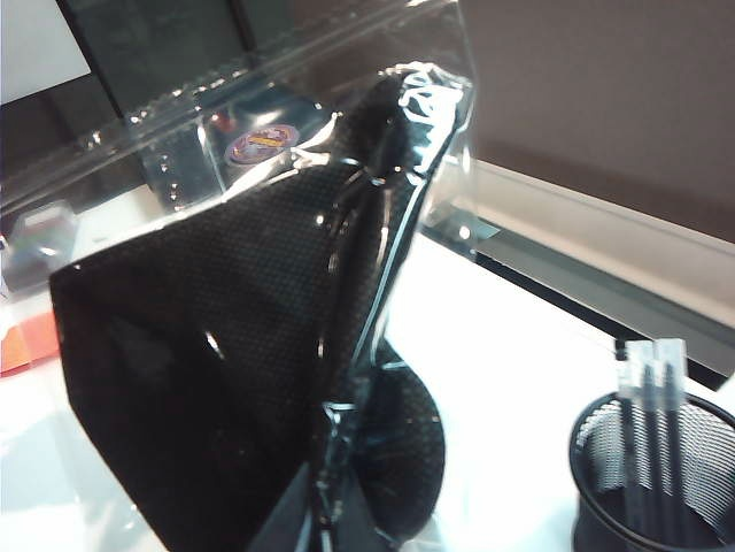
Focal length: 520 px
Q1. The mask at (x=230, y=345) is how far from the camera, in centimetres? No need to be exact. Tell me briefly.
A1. That's 9 centimeters.

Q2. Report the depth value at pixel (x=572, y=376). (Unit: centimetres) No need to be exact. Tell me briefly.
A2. That's 42 centimeters.

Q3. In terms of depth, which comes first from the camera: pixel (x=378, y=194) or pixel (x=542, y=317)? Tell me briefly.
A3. That's pixel (x=378, y=194).

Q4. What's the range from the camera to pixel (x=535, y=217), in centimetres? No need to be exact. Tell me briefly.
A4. Around 58 centimeters.

